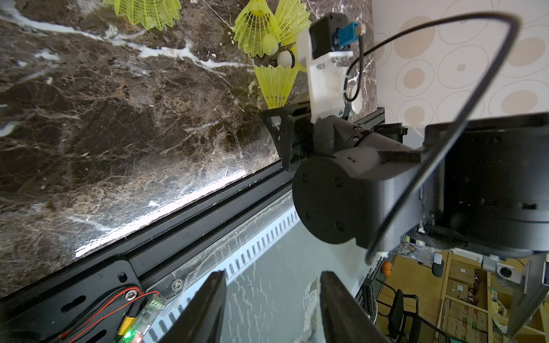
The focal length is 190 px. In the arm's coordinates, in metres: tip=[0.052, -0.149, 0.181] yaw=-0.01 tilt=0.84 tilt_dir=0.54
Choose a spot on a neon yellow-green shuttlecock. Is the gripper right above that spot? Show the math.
Neon yellow-green shuttlecock: pixel (256, 23)
Going straight down, the gripper lands at: (167, 209)
Offset right in the picture ≈ 0.111 m
Offset up in the picture ≈ 0.226 m
Picture right, in the arm's axes = (cos(yaw), sin(yaw)) = (cos(-0.01), sin(-0.01)) = (1.000, -0.010)
Picture up, in the arm's axes = (-sin(yaw), cos(yaw)) = (0.010, 1.000)
Move = offset right · picture right + offset up · picture up = 0.111 · (1.000, -0.010) + 0.226 · (0.010, 1.000) = (0.113, 0.225) m
New position = tip + move = (0.052, -0.149) + (0.113, 0.225) = (0.165, 0.076) m
Distance to move = √(0.113² + 0.225²) = 0.252 m
Lined up (within 0.02 m)? 0.252 ≥ 0.02, so no
